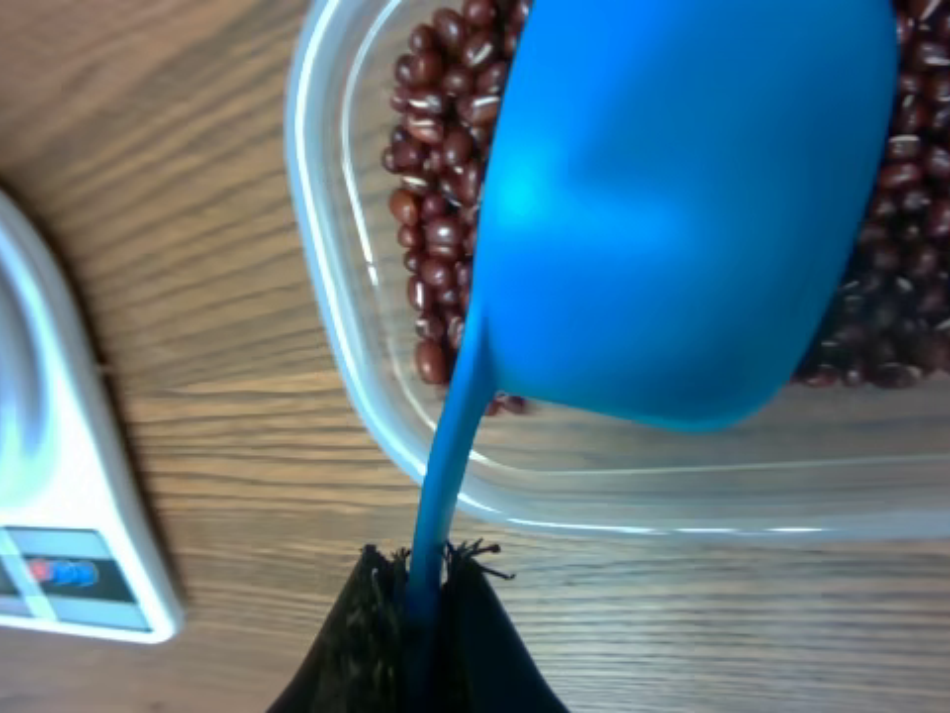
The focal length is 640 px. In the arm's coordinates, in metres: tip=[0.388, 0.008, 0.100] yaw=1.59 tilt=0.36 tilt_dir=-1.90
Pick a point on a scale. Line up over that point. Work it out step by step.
Scale: pixel (38, 561)
Going straight down, the gripper lands at: (503, 469)
Error right in the image ≈ -0.221 m
Error up in the image ≈ -0.112 m
Image right, in the arm's axes = (cos(yaw), sin(yaw)) = (cos(1.59), sin(1.59)) = (-0.019, 1.000)
Image up, in the arm's axes = (-sin(yaw), cos(yaw)) = (-1.000, -0.019)
Move = error right × image right + error up × image up = -0.221 × (-0.019, 1.000) + (-0.112) × (-1.000, -0.019) = (0.116, -0.219) m
New position = tip + move = (0.388, 0.008) + (0.116, -0.219) = (0.504, -0.211) m
Length of the move = √(0.116² + (-0.219)²) = 0.248 m
Lined up before the move (within 0.02 m)? 0.248 ≥ 0.02, so no
